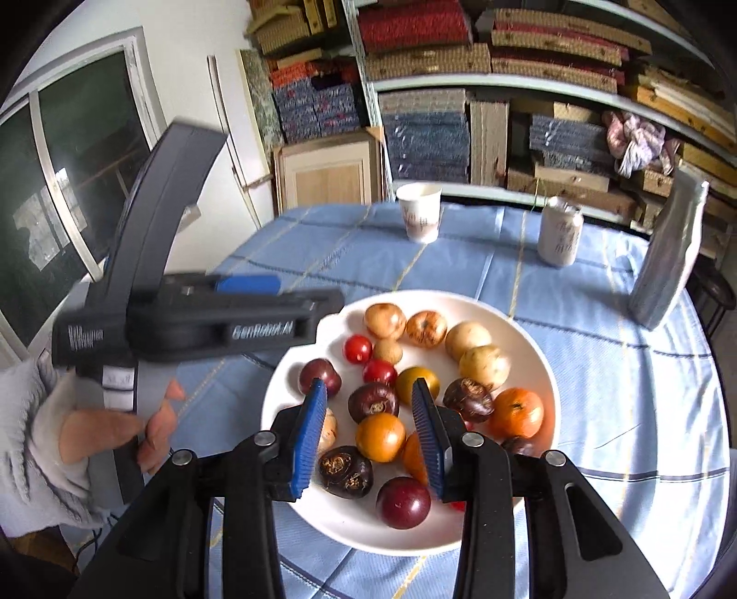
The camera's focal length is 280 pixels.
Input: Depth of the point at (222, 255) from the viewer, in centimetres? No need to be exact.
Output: about 131 cm
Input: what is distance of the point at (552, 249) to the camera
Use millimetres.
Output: about 341 mm
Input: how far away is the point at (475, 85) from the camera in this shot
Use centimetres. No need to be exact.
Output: about 87 cm
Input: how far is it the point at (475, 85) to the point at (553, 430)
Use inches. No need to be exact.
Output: about 52 in
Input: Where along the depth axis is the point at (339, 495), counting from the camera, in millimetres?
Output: about 183 mm
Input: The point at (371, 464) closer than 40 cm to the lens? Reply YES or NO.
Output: YES
